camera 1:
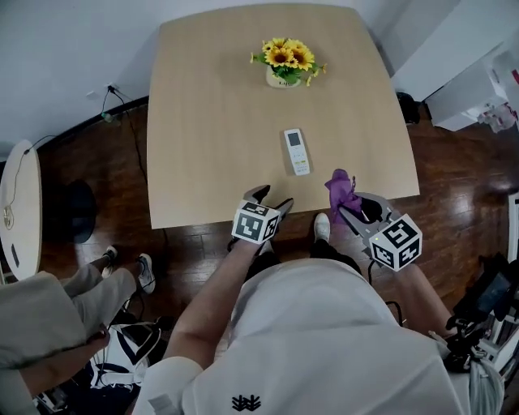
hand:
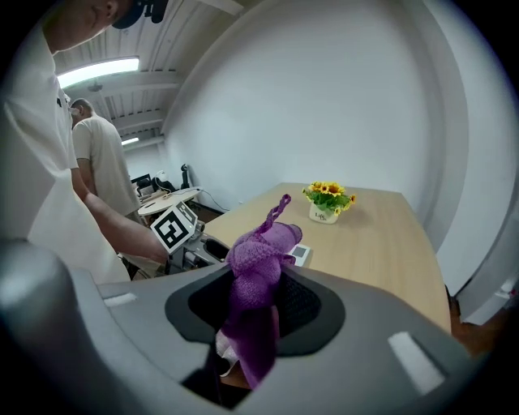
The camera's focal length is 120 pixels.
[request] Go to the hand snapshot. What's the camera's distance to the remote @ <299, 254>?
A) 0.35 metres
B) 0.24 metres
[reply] A)
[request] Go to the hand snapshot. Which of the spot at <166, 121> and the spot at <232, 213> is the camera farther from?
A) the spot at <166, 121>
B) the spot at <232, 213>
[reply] A)
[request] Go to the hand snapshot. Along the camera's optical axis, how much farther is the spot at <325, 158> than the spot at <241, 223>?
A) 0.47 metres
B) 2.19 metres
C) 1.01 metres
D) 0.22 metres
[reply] D)
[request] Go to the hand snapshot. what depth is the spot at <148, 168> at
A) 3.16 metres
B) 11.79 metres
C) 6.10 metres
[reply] A)
